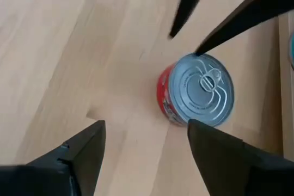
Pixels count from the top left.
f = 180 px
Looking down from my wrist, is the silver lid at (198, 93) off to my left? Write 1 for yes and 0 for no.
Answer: 0
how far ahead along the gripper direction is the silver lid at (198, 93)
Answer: The silver lid at (198, 93) lies ahead of the gripper tips, along the gripper axis, by 73 millimetres.
